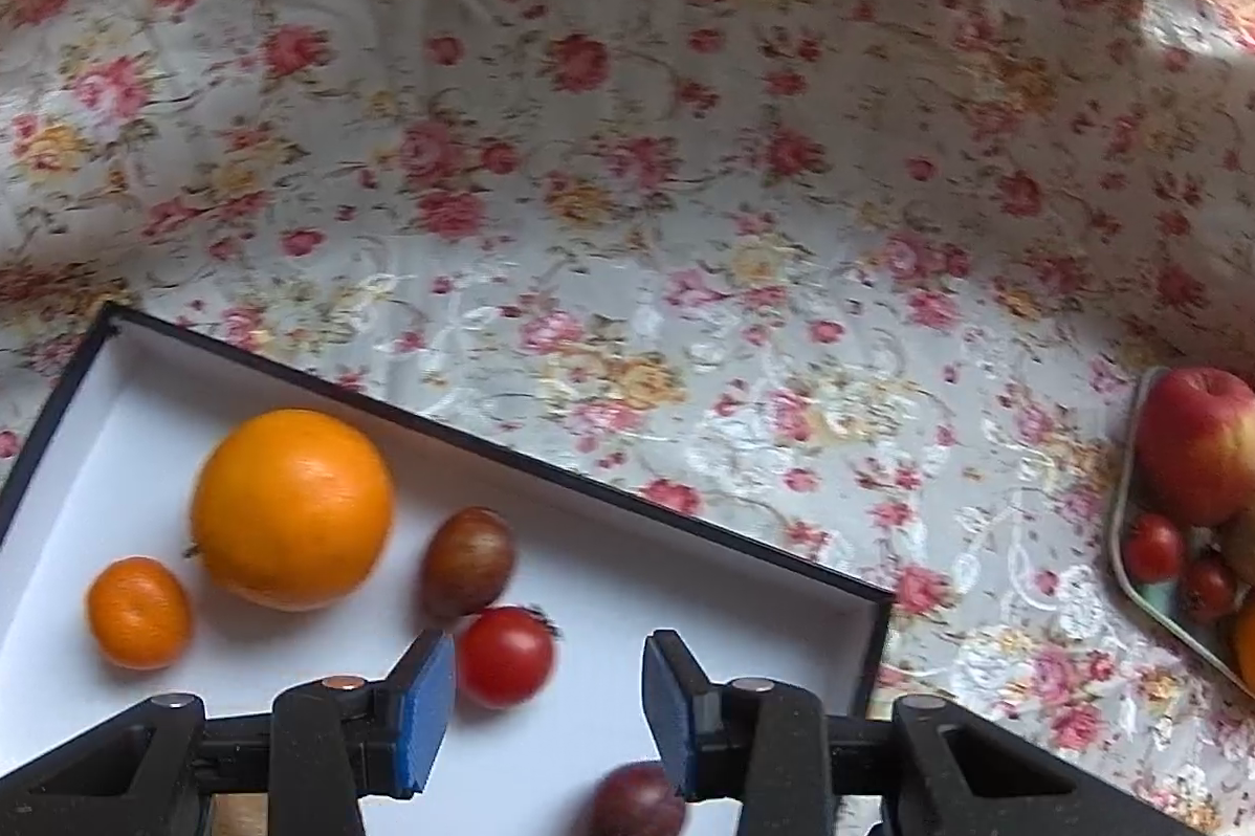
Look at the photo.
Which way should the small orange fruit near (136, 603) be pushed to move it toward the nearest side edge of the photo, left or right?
left
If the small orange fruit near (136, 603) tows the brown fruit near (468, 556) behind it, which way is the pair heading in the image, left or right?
left
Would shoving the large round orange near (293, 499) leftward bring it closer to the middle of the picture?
no
